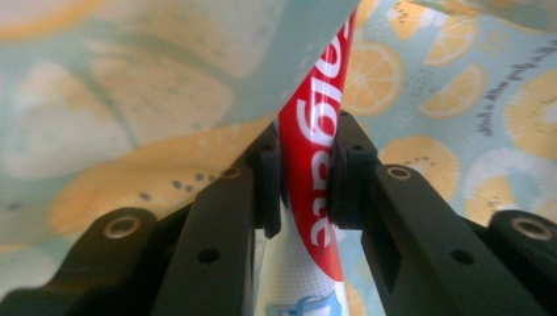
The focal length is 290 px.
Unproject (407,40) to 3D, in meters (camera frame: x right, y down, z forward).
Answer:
(0.086, -0.079, 0.189)

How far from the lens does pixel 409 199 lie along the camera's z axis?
69 mm

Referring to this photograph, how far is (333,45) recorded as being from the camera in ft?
0.291

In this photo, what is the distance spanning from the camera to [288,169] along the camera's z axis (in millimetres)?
95

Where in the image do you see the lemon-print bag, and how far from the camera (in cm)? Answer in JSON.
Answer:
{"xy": [461, 86], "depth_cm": 17.9}

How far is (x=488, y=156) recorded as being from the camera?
6.41 inches

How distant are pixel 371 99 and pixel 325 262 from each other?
11.4 cm

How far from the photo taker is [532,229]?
0.202 ft

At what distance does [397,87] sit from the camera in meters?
0.180

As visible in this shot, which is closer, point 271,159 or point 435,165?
point 271,159

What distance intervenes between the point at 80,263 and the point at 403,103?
17.8 centimetres

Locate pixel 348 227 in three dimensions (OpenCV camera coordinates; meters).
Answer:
(0.023, 0.022, 0.092)

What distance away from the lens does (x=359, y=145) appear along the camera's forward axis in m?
0.085

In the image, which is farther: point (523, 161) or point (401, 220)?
point (523, 161)

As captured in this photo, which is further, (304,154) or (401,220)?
(304,154)

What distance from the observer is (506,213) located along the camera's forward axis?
0.066 m

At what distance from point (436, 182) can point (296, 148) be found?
111 millimetres

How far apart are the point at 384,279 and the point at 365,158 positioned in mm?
33
